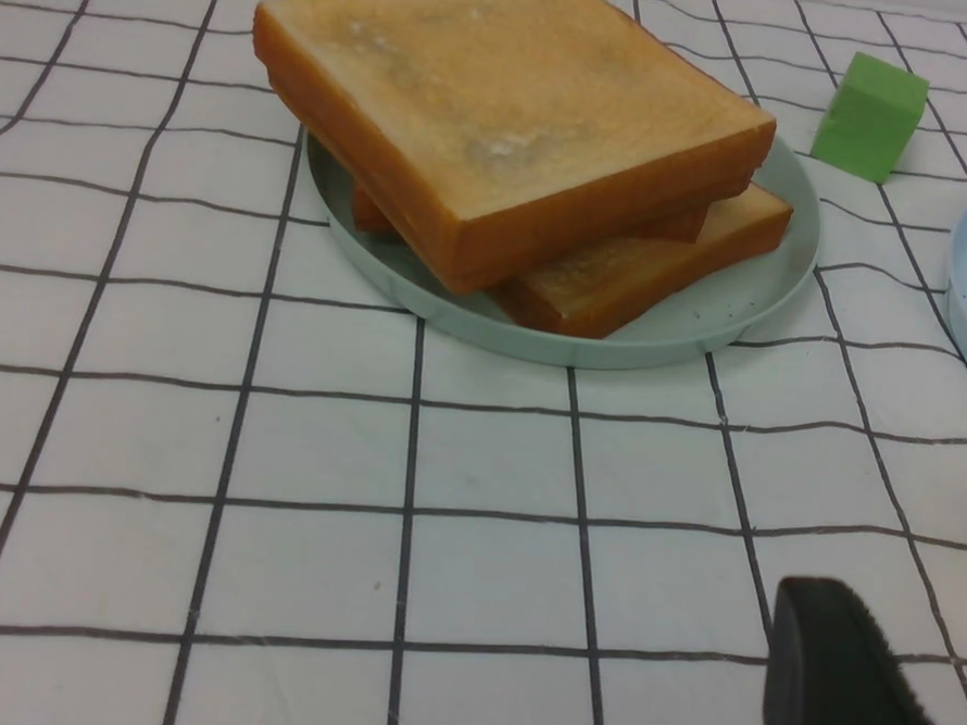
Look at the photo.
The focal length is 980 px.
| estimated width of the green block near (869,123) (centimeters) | 3.5 |
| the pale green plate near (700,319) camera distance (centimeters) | 32.6 |
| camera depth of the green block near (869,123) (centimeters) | 39.9 |
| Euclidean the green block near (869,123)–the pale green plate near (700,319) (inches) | 5.4 |
